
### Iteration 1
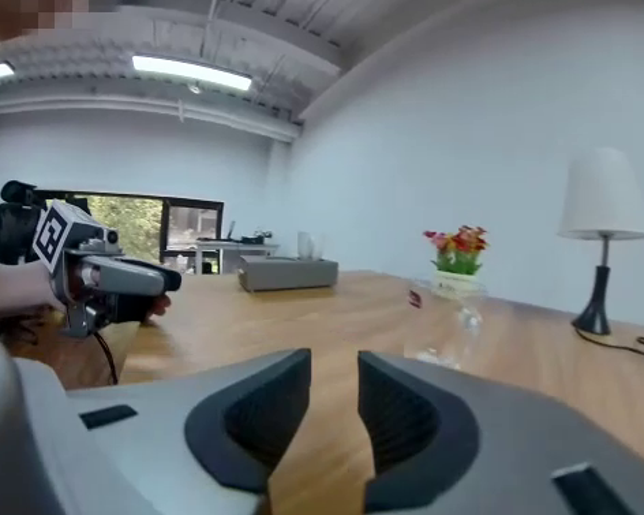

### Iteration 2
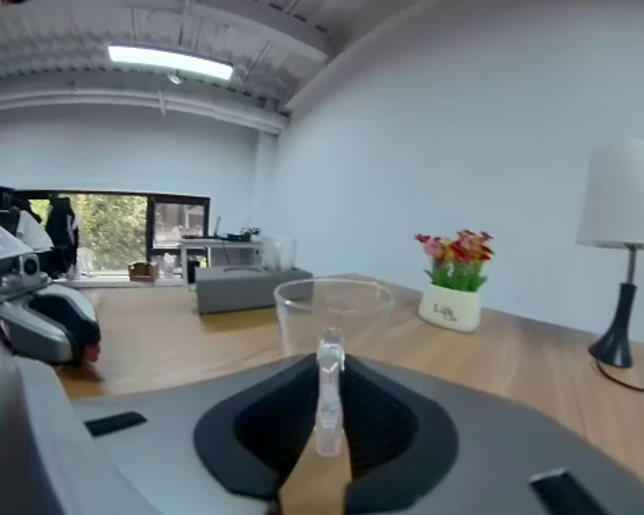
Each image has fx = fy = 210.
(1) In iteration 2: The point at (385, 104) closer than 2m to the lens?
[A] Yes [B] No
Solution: [A]
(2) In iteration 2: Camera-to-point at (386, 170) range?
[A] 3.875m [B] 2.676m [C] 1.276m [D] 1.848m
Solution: [C]
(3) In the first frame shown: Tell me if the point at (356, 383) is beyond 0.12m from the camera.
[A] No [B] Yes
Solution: [B]
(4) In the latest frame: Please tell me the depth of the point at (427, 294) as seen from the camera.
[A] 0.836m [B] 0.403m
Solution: [B]
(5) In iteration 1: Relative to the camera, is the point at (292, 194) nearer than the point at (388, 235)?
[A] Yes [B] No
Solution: [B]
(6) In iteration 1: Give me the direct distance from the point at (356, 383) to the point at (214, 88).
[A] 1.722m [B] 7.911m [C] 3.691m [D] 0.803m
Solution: [C]
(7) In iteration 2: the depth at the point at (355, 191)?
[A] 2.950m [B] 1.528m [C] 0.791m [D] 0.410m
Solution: [B]
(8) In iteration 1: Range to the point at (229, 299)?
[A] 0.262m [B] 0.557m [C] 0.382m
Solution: [C]
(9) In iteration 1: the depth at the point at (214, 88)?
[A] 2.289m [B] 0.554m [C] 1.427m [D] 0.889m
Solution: [A]
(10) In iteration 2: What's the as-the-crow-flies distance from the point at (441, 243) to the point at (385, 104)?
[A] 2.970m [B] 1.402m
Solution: [B]
